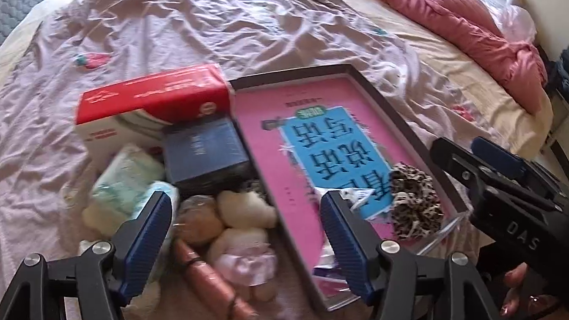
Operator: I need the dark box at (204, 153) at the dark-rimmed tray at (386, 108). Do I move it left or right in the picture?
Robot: right
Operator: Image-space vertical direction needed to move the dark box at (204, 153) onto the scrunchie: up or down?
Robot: down
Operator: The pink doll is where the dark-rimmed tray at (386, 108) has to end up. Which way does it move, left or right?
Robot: left
